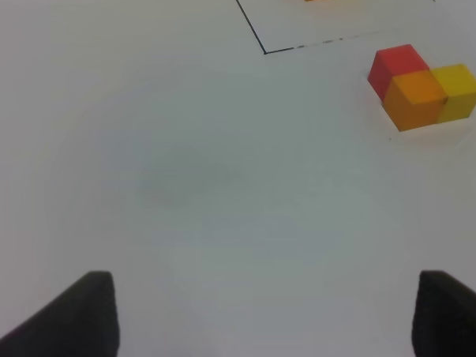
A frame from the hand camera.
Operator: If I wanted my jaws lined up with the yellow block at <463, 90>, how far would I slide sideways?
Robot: right: 19.1 cm
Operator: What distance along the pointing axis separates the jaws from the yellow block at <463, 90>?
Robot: 34.0 cm
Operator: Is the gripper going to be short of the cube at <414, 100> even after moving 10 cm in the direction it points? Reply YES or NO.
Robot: YES
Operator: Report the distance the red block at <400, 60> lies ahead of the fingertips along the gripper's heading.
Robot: 38.0 cm
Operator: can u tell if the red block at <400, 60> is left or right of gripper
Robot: right
